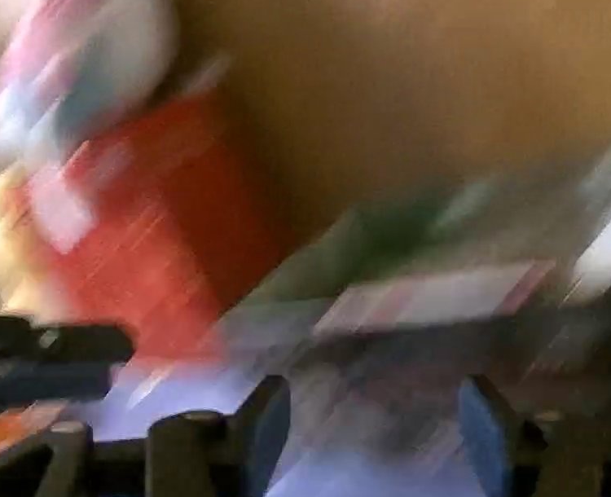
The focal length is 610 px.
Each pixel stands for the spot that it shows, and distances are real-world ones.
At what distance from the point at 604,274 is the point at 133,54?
35.6 centimetres

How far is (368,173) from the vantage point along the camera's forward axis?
0.451 m

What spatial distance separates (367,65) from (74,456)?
1.208ft

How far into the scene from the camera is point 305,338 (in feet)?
0.824

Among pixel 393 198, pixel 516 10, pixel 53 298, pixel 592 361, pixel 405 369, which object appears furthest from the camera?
pixel 53 298

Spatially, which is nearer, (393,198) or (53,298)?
(393,198)

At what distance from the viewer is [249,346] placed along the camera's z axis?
0.908ft

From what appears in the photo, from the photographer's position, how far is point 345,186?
1.538ft

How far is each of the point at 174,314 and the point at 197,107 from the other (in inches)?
6.13

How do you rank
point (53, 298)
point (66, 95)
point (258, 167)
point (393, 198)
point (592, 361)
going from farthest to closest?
1. point (53, 298)
2. point (258, 167)
3. point (393, 198)
4. point (66, 95)
5. point (592, 361)

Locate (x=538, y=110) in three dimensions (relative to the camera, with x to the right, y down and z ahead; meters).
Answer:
(0.147, -0.089, 0.359)

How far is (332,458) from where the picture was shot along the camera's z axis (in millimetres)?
281

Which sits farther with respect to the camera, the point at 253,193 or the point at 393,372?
the point at 253,193

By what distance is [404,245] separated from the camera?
1.152ft

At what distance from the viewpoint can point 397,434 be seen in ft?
0.805

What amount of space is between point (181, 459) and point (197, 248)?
0.356m

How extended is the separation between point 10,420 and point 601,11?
536 mm

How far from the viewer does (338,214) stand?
0.483m

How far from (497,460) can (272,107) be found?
1.331ft

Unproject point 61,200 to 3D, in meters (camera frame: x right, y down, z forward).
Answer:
(-0.173, -0.034, 0.404)

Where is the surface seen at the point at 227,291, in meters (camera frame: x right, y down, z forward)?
(-0.058, 0.032, 0.448)

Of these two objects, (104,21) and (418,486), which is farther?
(104,21)

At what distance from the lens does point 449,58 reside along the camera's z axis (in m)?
0.372
